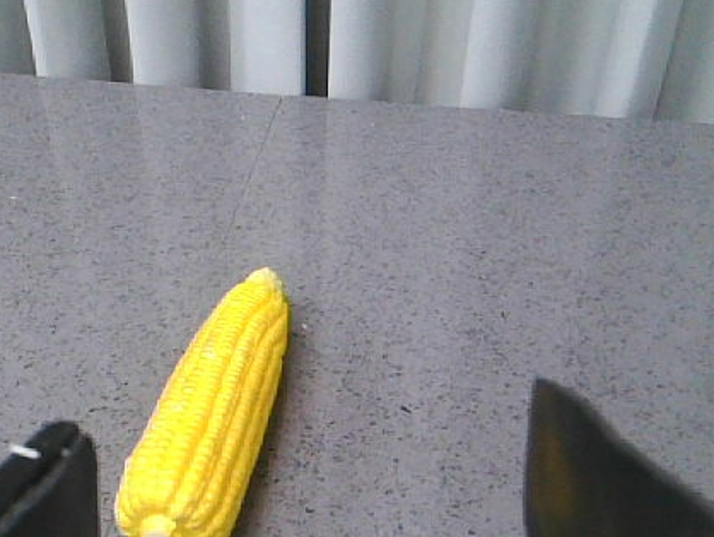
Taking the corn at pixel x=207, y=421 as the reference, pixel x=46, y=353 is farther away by 4 inches.
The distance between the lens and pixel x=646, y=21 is 26 inches.
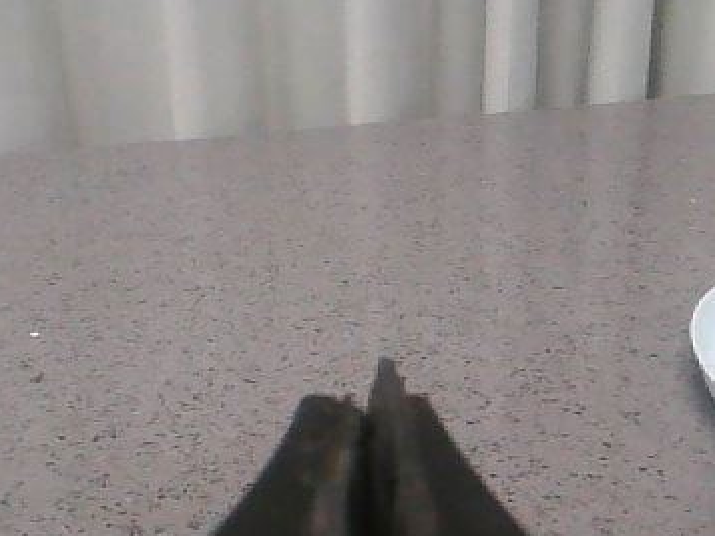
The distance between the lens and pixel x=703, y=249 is 21 inches.
